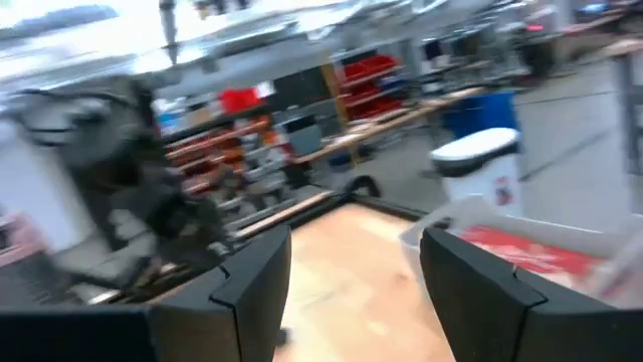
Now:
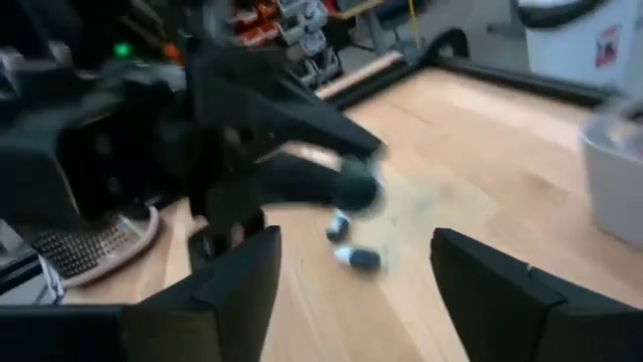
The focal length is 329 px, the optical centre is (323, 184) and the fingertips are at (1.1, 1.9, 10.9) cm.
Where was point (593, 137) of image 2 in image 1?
[406, 239]
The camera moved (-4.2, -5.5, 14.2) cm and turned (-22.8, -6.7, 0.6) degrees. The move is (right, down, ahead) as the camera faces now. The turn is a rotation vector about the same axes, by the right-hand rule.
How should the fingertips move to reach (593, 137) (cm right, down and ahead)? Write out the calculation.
Same point in image 1: (406, 239)
Lens distortion: small
Corrected for the turn = (406, 239) rotated by (22.8, 6.7, -0.6) degrees = (450, 104)
Disparity in x = 450 - 593 = -143 px
Pixels from centre = 450 - 323 = 127 px
Depth = (focal length * move right - pixels from centre * move ahead) / disparity = (329 * (-4.2) - 127 * 14.2) / (-143) = (-1381.8 - 1803.4) / (-143) = -3185.2 / (-143) = 22.3 cm
Right of the camera ~ 18.5 cm
Down from the camera ~ -3.2 cm
Offset = (right, down, depth) - fingertips = (18.5, -3.2, 22.3) - (1.1, 1.9, 10.9) = (17.4, -5.1, 11.4) cm
Would the fingertips close on that exact spot? no
